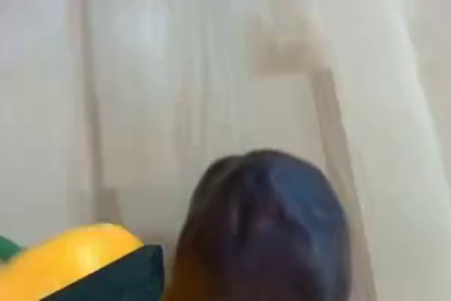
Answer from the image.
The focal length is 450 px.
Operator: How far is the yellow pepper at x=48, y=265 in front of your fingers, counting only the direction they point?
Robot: 0.020m.
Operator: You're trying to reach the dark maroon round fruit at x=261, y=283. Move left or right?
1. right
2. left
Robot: 2.
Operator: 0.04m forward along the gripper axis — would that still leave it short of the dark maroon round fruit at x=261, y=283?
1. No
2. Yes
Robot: 1.
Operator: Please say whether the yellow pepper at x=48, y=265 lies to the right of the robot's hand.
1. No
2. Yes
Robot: 1.
